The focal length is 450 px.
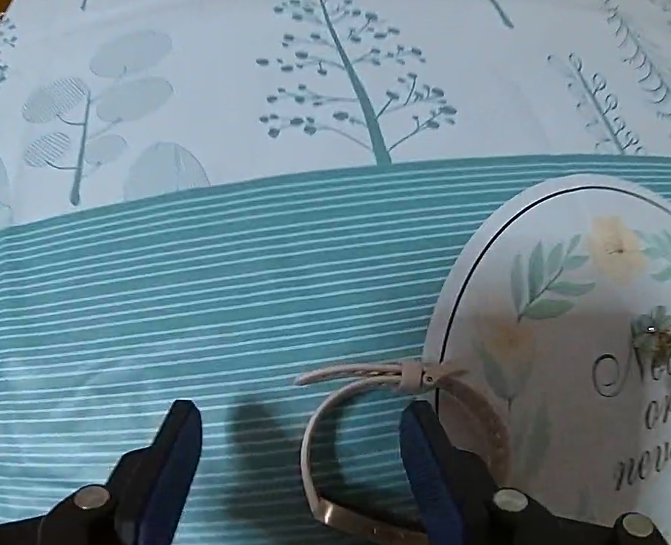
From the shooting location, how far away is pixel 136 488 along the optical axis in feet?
0.241

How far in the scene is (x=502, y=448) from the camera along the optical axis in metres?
0.140

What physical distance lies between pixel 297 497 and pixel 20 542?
9.0 cm

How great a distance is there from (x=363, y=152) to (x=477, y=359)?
91 mm

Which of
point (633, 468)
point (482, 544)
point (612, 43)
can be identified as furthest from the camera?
point (612, 43)

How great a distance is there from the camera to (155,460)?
0.083 metres

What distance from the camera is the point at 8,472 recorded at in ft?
0.409

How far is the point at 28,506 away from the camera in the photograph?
12.1 centimetres

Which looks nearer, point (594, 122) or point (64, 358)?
point (64, 358)

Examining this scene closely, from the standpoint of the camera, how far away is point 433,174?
17.6cm

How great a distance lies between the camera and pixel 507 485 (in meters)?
0.135

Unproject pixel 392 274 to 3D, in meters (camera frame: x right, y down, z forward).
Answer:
(0.020, 0.001, 0.160)

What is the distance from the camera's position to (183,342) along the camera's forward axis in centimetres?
14.7

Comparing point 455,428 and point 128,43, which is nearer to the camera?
point 455,428

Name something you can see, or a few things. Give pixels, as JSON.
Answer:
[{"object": "beige strap bracelet", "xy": [335, 410]}]

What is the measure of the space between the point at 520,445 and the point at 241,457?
3.75 inches

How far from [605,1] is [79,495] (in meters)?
0.387

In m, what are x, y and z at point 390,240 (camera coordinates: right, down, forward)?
(0.020, -0.012, 0.164)
